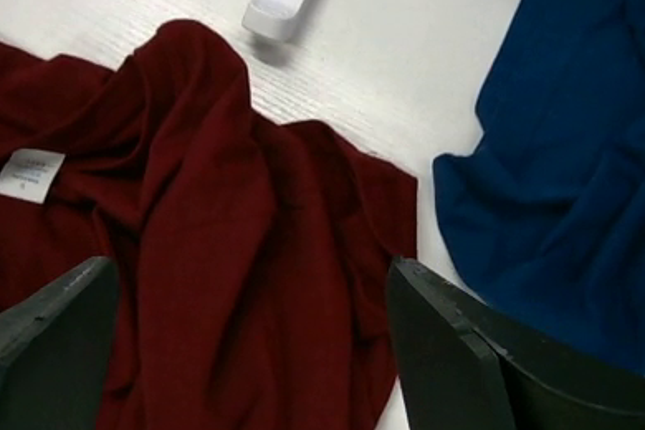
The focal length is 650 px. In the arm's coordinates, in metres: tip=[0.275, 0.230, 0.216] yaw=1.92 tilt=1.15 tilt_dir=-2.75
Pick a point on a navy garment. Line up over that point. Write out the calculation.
Navy garment: pixel (612, 212)
Where the gripper would land: (298, 328)
Error right in the picture: about 0.162 m
Error up in the picture: about 0.057 m
Picture right, in the arm's axes = (cos(yaw), sin(yaw)) = (cos(1.92), sin(1.92)) = (-0.342, 0.940)
Picture up, in the arm's axes = (-sin(yaw), cos(yaw)) = (-0.940, -0.342)
Move = error right * picture right + error up * picture up = 0.162 * (-0.342, 0.940) + 0.057 * (-0.940, -0.342) = (-0.109, 0.133) m
Target = tip + move = (0.275, 0.230) + (-0.109, 0.133) = (0.166, 0.363) m
Distance to move = sqrt((-0.109)^2 + 0.133^2) = 0.172 m
Lined up already (within 0.02 m)? 0.172 >= 0.02, so no
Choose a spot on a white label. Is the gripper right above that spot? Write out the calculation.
White label: pixel (28, 174)
Where the gripper would land: (298, 328)
Error right in the picture: about -0.148 m
Error up in the picture: about 0.086 m
Picture right, in the arm's axes = (cos(yaw), sin(yaw)) = (cos(1.92), sin(1.92)) = (-0.342, 0.940)
Picture up, in the arm's axes = (-sin(yaw), cos(yaw)) = (-0.940, -0.342)
Move = error right * picture right + error up * picture up = -0.148 * (-0.342, 0.940) + 0.086 * (-0.940, -0.342) = (-0.030, -0.169) m
Target = tip + move = (0.275, 0.230) + (-0.030, -0.169) = (0.245, 0.061) m
Distance to move = sqrt((-0.030)^2 + (-0.169)^2) = 0.172 m
Lined up (within 0.02 m)? 0.172 >= 0.02, so no
